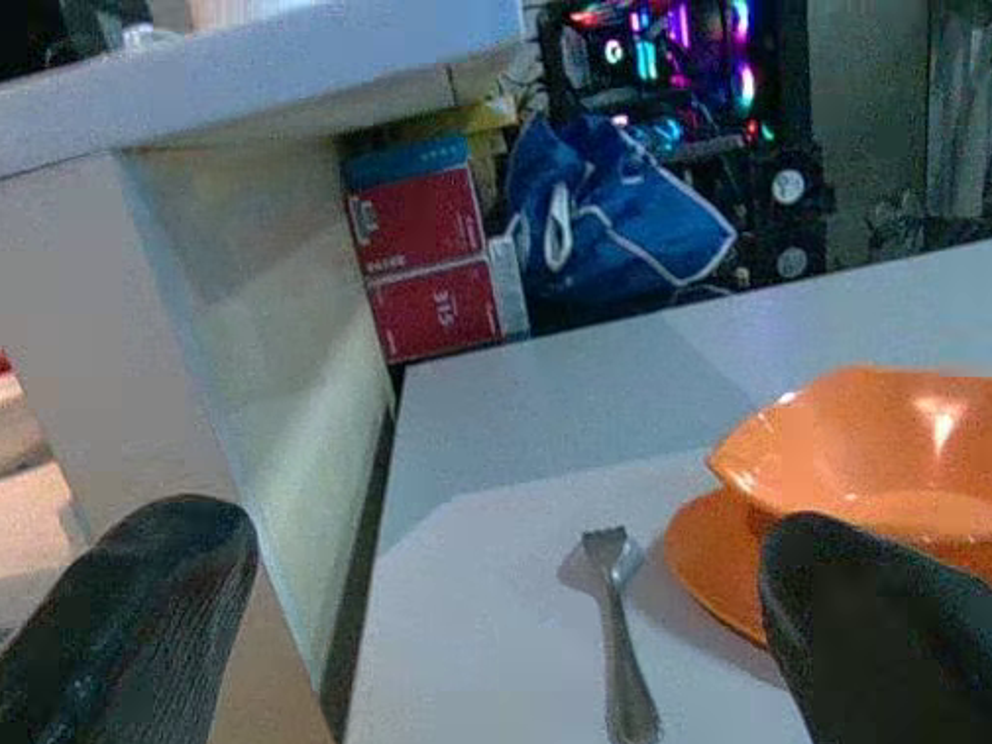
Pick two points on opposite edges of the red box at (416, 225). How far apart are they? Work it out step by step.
Real span: about 10.4 cm
Endpoints: (406, 178), (426, 266)
Span in pixels = sqrt((426 - 406)^2 + (266 - 178)^2) = 90 px
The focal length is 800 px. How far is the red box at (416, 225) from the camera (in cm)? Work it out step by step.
Depth = focal length * real span / span in pixels = 800 * 10.4 / 90 = 92.4 cm
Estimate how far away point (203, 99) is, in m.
0.350
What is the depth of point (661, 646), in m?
0.379
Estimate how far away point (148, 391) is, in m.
0.397
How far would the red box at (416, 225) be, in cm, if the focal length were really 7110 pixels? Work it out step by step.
Depth = focal length * real span / span in pixels = 7110 * 10.4 / 90 = 821.6 cm
